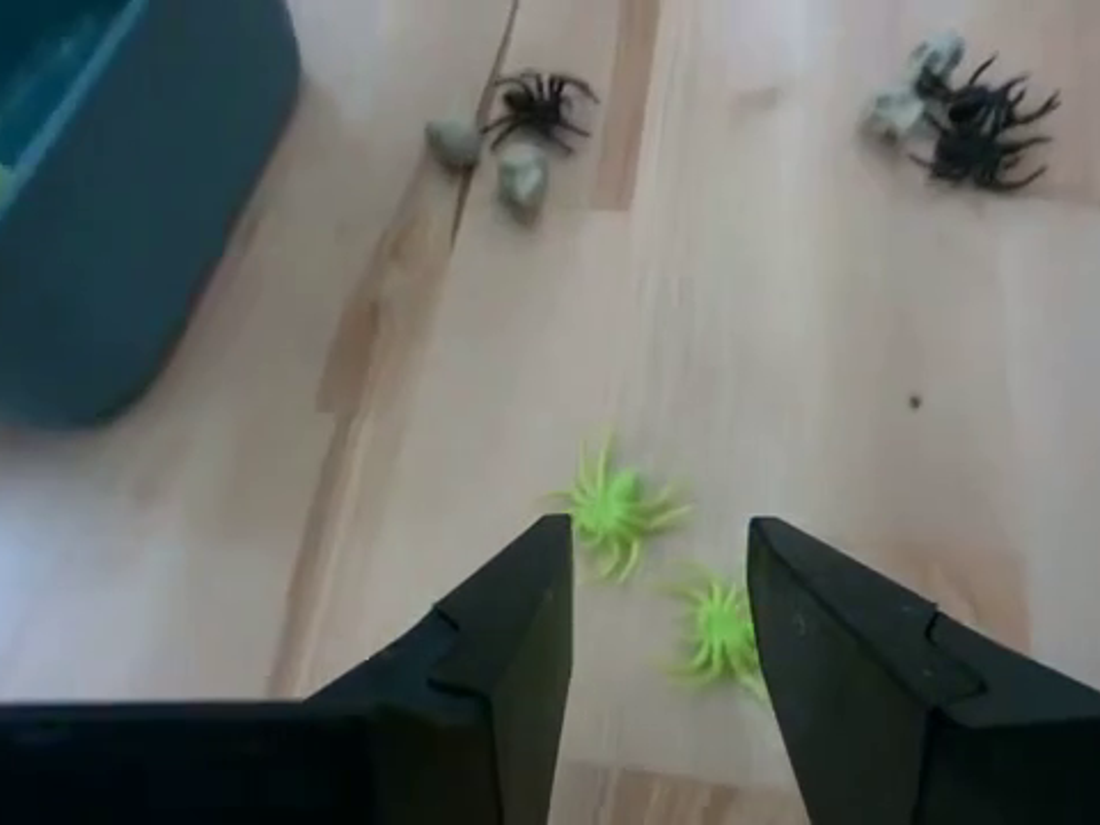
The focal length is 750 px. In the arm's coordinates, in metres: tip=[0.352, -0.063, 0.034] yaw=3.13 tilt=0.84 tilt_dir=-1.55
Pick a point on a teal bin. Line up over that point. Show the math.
Teal bin: pixel (122, 95)
Where the gripper would land: (655, 613)
Error right in the image ≈ -0.103 m
Error up in the image ≈ 0.088 m
Image right, in the arm's axes = (cos(yaw), sin(yaw)) = (cos(3.13), sin(3.13)) = (-1.000, 0.012)
Image up, in the arm's axes = (-sin(yaw), cos(yaw)) = (-0.012, -1.000)
Move = error right · image right + error up · image up = -0.103 · (-1.000, 0.012) + 0.088 · (-0.012, -1.000) = (0.102, -0.089) m
Target = tip + move = (0.352, -0.063) + (0.102, -0.089) = (0.454, -0.152) m
Distance to move = √(0.102² + (-0.089)²) = 0.135 m
Lined up before moving (within 0.02 m)? 0.135 ≥ 0.02, so no
